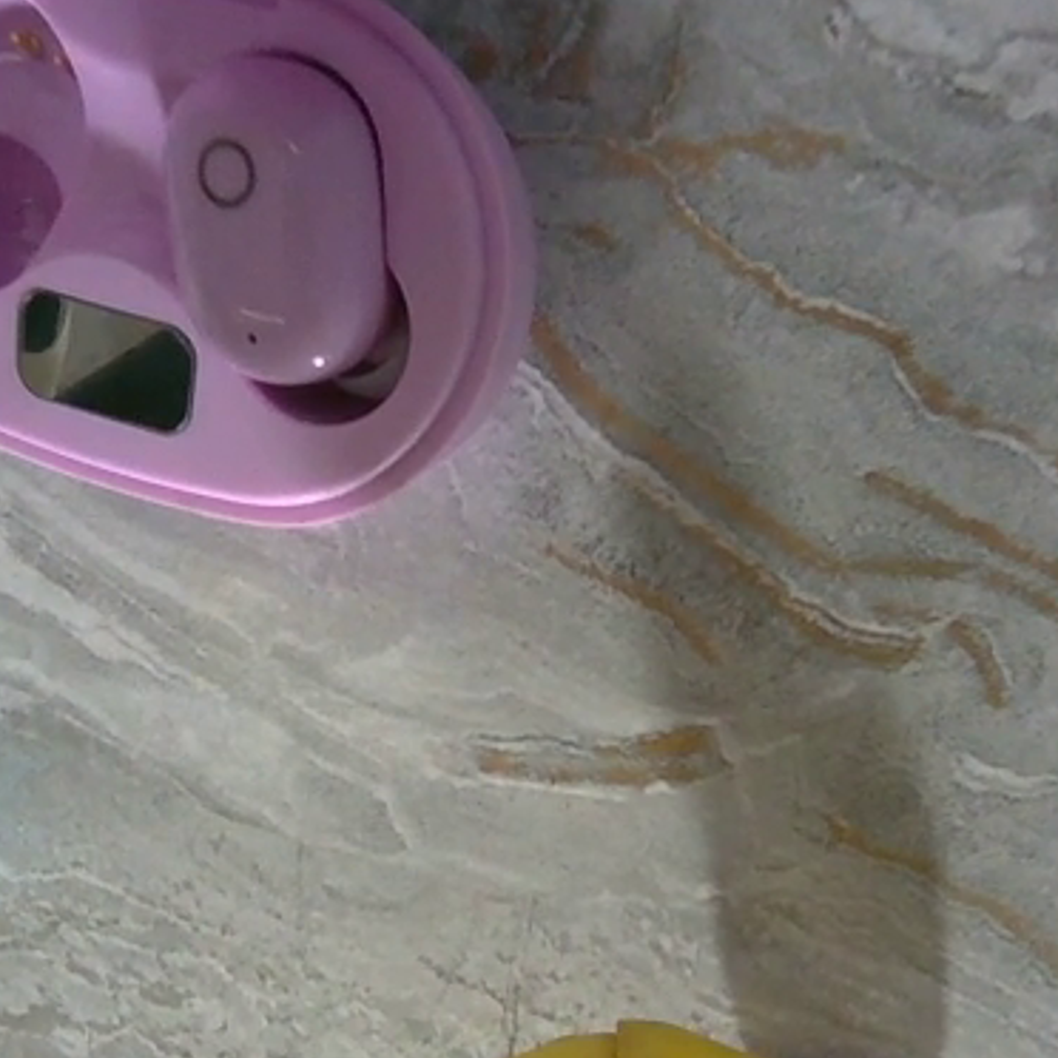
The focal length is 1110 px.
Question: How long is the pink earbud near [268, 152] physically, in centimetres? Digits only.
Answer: 2.2

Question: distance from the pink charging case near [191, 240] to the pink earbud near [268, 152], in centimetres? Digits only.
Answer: 0.8

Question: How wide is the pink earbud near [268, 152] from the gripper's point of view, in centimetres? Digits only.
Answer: 1.4

